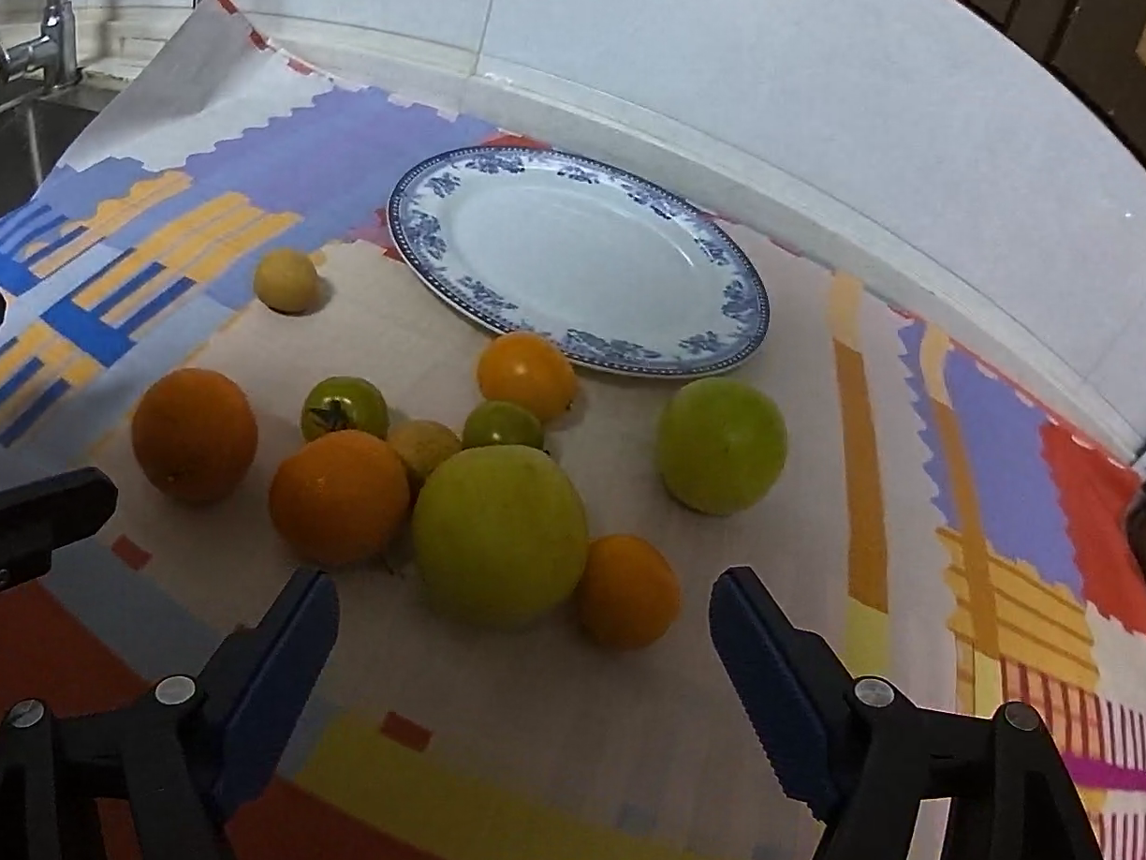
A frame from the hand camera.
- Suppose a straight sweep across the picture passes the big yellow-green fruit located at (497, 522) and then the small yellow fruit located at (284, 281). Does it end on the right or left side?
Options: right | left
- left
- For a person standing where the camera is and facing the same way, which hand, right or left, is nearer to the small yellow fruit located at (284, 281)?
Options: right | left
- left
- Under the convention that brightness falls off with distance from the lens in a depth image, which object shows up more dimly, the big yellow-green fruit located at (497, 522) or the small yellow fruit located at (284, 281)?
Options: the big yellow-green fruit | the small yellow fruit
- the small yellow fruit
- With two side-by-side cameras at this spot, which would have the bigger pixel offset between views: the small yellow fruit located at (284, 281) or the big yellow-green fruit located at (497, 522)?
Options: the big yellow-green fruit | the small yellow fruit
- the big yellow-green fruit
